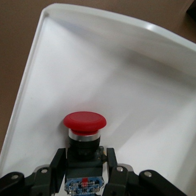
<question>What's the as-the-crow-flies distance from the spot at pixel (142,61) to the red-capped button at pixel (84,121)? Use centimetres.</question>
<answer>About 8.6 cm.</answer>
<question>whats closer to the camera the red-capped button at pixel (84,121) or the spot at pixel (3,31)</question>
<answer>The red-capped button at pixel (84,121).</answer>
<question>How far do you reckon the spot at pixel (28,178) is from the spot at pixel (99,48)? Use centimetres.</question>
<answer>About 12.4 cm.</answer>
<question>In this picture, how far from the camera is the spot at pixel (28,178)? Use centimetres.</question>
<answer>About 11.2 cm.</answer>
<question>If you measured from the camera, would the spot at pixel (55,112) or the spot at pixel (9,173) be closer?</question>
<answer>The spot at pixel (9,173).</answer>
